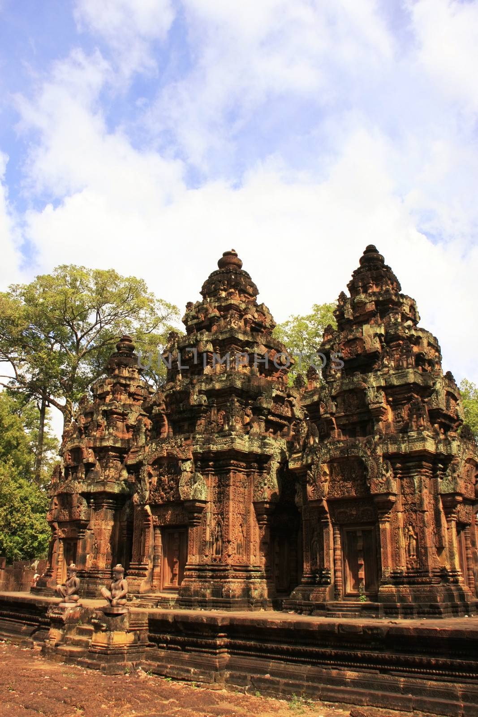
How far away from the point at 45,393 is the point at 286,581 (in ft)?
61.4

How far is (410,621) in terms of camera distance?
10172mm

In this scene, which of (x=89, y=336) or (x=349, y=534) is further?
(x=89, y=336)

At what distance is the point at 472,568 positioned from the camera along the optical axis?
13039 mm

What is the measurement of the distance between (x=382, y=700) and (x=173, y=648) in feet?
14.7

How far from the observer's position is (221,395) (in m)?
15.8

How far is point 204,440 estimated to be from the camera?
49.0 feet

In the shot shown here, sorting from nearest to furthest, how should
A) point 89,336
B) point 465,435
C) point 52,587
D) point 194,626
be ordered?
point 194,626 → point 465,435 → point 52,587 → point 89,336

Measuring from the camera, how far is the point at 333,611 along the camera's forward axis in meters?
11.6

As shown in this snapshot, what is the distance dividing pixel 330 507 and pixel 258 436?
10.00ft

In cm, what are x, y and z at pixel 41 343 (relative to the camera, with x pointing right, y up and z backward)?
(-962, 71, -2975)

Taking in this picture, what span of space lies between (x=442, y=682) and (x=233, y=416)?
801 cm

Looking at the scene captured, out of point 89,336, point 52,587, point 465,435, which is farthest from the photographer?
point 89,336

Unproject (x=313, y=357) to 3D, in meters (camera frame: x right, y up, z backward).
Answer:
(2.13, 0.02, -17.52)

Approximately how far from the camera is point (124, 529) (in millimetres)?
18359

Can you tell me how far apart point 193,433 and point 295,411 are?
11.1 feet

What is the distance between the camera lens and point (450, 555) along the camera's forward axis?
469 inches

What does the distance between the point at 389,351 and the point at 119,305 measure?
1974 centimetres

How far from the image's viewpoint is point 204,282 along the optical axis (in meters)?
18.8

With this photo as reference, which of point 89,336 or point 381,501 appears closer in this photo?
point 381,501

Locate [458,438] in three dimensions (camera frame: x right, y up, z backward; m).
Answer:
(4.67, -1.71, -13.01)

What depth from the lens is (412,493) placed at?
11.9 metres
